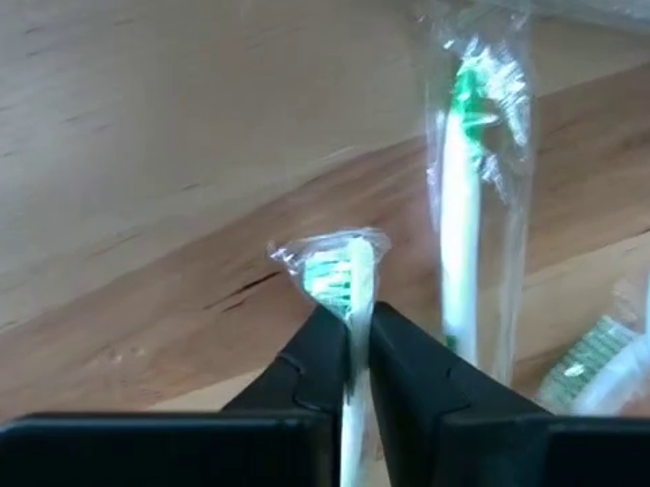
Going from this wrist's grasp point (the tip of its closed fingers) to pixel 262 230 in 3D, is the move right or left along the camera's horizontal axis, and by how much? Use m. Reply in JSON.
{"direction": "left", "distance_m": 0.021}

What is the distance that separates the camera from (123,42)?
3.21 inches

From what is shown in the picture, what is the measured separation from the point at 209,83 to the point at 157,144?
1.6 centimetres

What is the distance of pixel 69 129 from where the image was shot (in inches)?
3.34

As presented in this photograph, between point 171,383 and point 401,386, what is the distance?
6.6cm

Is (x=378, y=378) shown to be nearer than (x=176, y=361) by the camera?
Yes

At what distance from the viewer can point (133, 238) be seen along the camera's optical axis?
0.310 ft

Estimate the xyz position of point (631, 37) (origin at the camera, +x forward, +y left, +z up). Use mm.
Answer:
(99, -68, 46)

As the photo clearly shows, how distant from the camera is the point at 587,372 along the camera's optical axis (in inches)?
4.68

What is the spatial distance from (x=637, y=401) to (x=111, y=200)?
0.141 m

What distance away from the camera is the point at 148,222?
94 mm

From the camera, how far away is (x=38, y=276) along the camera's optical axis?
3.68 inches

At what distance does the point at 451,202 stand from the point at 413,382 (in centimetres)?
4.6

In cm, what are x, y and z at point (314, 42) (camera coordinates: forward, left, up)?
(8.8, 0.2, 4.0)

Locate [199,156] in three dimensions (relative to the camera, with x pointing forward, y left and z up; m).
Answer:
(0.091, 0.026, 0.018)

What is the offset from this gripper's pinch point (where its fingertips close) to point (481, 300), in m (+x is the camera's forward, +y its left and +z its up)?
(0.001, -0.033, 0.006)

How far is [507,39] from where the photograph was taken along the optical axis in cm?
9.1

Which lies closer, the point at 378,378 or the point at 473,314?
the point at 378,378

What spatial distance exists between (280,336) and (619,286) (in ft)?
0.312

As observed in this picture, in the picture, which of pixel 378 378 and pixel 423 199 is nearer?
pixel 378 378

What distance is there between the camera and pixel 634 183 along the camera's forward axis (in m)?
0.114

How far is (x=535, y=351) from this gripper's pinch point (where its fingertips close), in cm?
5.7

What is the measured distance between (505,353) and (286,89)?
8.7 centimetres

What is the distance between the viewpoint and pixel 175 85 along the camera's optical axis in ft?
0.282

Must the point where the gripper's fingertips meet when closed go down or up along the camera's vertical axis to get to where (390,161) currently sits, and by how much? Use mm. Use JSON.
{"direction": "up", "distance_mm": 38}
